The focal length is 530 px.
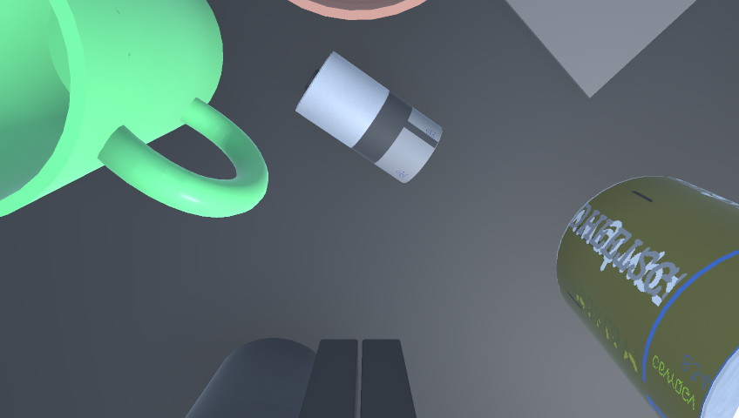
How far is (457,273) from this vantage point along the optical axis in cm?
23.6

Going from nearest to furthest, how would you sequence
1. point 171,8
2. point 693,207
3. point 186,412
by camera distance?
point 171,8, point 693,207, point 186,412

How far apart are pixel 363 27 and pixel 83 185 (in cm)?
13.1

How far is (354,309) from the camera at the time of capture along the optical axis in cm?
24.0

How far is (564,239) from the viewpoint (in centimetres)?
22.5

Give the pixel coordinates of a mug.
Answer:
(112,94)

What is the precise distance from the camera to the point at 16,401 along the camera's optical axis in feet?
0.819

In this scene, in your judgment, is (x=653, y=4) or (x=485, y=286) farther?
(x=485, y=286)

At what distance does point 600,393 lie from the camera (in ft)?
0.846

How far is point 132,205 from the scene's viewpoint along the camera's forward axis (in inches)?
8.74

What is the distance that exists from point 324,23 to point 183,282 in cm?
12.6

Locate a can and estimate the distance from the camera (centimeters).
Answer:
[660, 291], 16.1 centimeters

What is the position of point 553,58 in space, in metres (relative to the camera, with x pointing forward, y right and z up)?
(0.209, 0.073, 0.059)

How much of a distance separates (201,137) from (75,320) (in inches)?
4.10

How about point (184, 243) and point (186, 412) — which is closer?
point (184, 243)

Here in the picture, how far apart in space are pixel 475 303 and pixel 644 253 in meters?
0.083

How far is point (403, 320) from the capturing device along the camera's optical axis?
24.3cm

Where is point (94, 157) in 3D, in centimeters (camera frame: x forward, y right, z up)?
(12.0, -6.2, 1.2)

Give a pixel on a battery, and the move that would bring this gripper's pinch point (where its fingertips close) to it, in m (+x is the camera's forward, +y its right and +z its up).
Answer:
(369, 118), offset (0.052, 0.002, 0.070)

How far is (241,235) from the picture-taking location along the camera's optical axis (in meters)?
0.228
